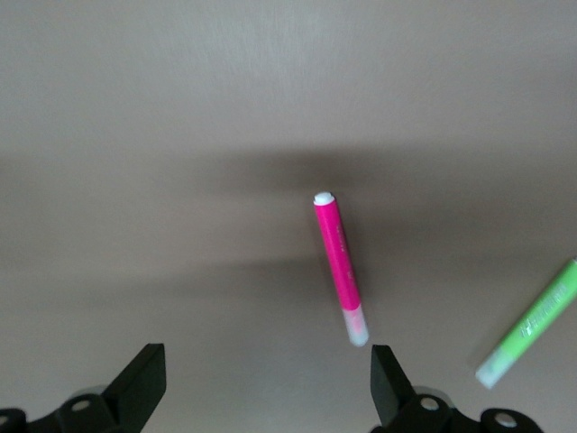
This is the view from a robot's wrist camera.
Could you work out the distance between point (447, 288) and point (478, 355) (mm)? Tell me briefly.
The straight-line distance between point (447, 288) and point (478, 355) is 76 millimeters.

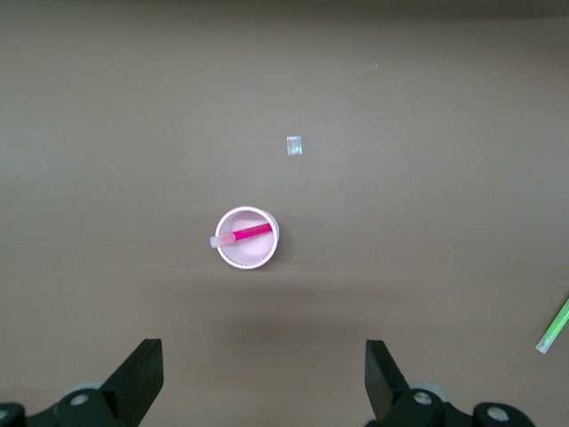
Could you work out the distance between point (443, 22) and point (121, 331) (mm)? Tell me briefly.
The straight-line distance between point (443, 22) and point (121, 331) is 765 millimeters.

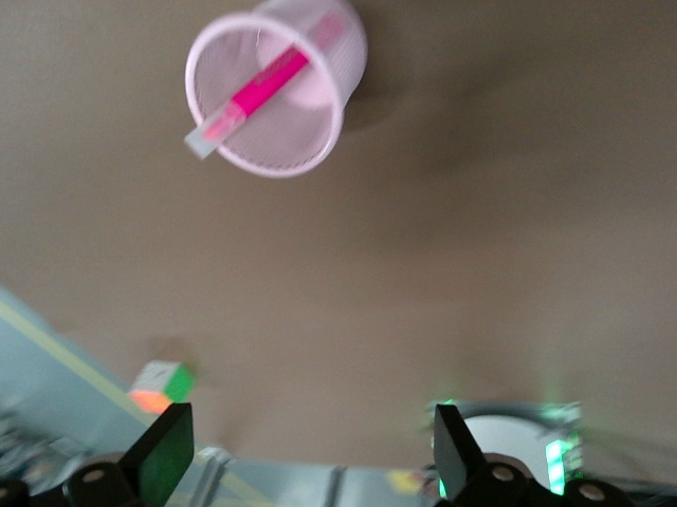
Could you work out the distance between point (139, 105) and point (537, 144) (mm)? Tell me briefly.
The straight-line distance between point (139, 105) and point (537, 144) is 325 millimeters.

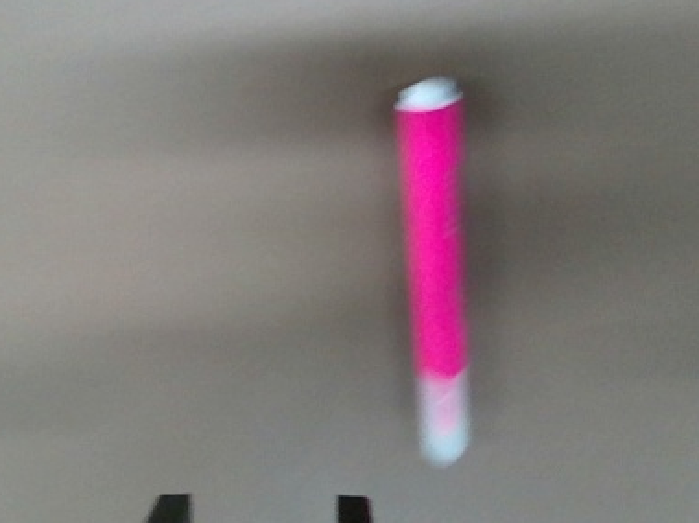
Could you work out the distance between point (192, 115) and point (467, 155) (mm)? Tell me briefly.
The straight-line distance between point (192, 115) and point (467, 155) is 84 millimeters.

